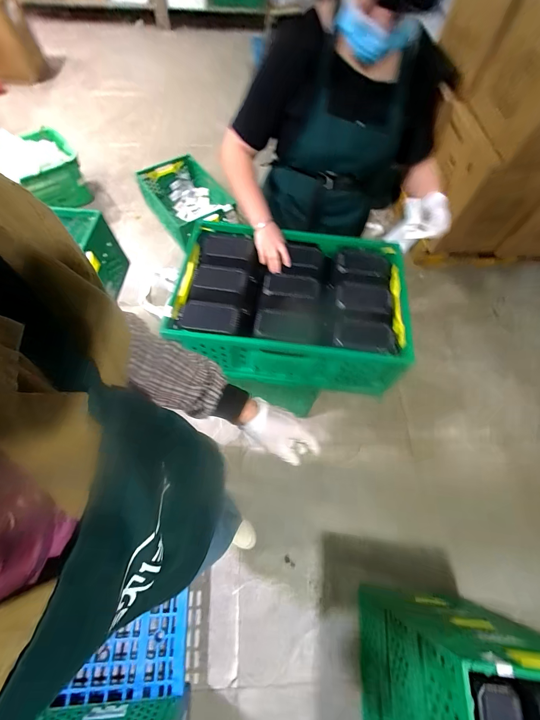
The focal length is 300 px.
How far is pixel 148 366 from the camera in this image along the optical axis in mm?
389

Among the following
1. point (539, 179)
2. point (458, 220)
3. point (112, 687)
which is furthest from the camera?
point (458, 220)

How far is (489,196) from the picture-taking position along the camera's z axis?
141.8 centimetres

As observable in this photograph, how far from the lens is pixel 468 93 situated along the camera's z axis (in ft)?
5.256

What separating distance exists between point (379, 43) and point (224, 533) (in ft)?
3.998

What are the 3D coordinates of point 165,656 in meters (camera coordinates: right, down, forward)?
(-0.354, 1.004, 0.999)

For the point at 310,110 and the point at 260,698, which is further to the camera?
the point at 260,698

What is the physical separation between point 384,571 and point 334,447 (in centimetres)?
52.7

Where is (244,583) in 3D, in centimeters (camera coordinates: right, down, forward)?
(-10.2, 90.5, 119.1)

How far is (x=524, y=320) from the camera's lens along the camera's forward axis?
1794 millimetres

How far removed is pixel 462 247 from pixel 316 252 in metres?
1.439

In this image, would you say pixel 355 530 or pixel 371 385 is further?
pixel 355 530

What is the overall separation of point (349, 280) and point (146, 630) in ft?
4.450

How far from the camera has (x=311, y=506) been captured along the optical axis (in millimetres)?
1317

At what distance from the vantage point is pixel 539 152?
119.5 centimetres

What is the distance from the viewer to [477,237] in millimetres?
1693

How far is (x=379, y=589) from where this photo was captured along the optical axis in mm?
1160

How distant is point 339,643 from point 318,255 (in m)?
1.403

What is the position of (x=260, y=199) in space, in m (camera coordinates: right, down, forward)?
(-0.026, -0.438, 0.804)

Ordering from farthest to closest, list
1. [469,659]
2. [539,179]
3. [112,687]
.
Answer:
[539,179] → [112,687] → [469,659]

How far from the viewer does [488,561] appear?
52.96 inches

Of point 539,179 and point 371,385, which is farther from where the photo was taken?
point 539,179

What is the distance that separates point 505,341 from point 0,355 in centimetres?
222.0
